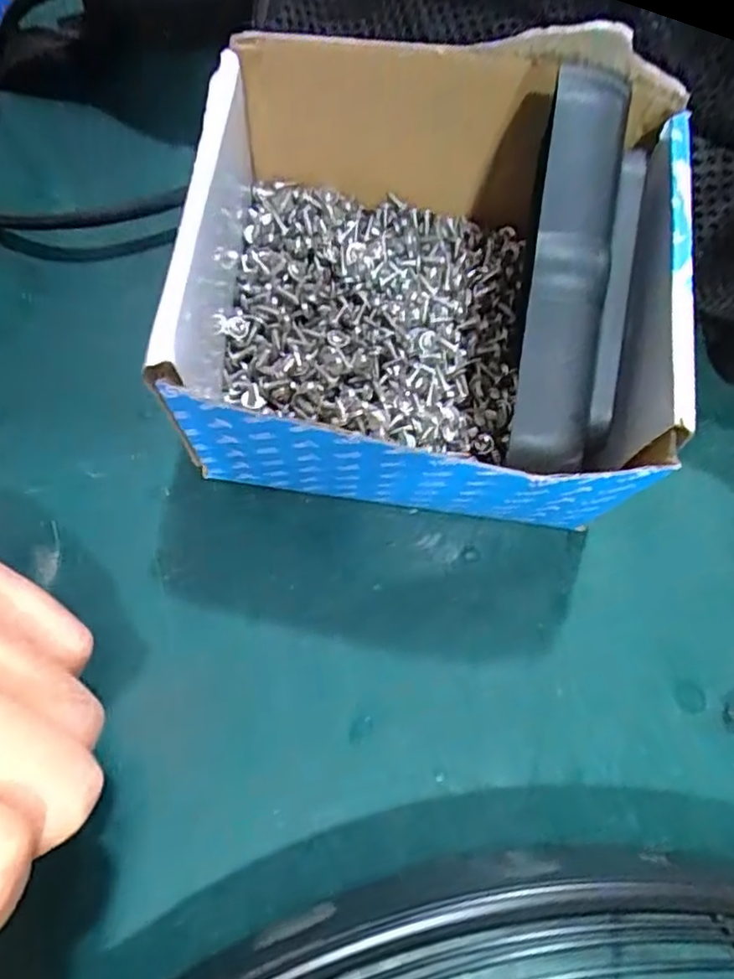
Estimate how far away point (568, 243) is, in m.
0.16
